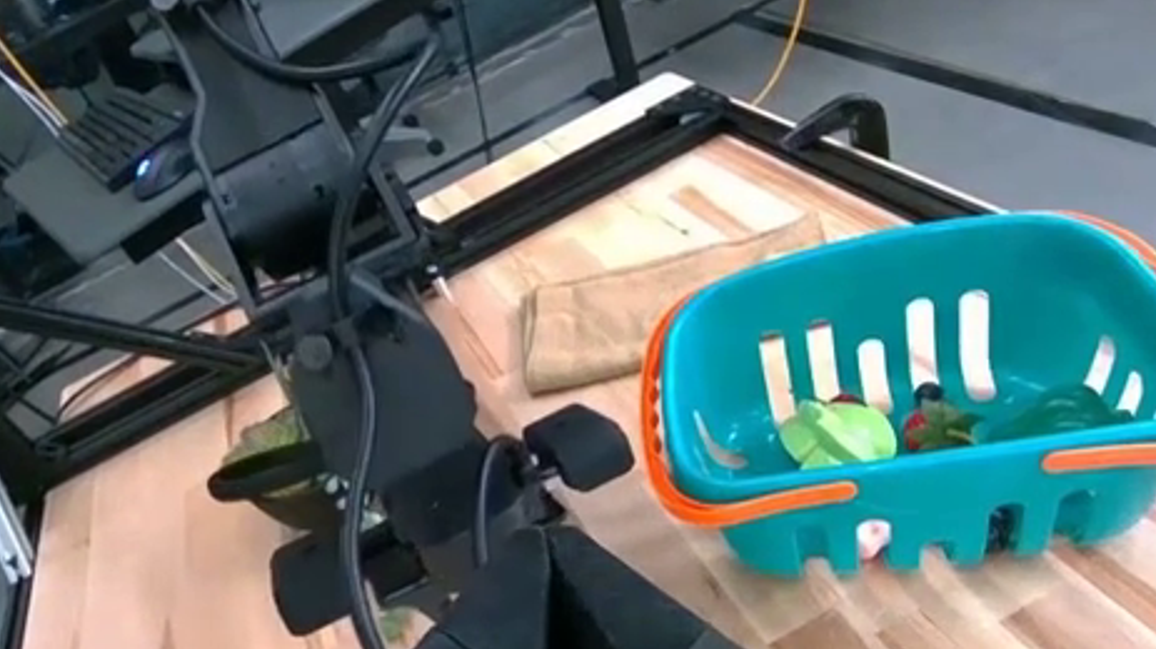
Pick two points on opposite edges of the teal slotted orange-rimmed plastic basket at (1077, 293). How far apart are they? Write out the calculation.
Physical span ~ 17.1 cm
Opposite edges: (921, 225), (974, 560)
Span in the image = sqrt((974 - 921)**2 + (560 - 225)**2) = 339 px
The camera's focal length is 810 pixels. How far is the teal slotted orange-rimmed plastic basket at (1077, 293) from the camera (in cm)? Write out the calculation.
Depth = focal length * physical span / span in the image = 810 * 17.1 / 339 = 40.9 cm
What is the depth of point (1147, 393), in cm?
36.2
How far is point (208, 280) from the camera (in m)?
2.85
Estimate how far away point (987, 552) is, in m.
0.38
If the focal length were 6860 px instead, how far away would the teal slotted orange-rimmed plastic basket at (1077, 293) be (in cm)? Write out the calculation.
Depth = focal length * physical span / span in the image = 6860 * 17.1 / 339 = 346.0 cm
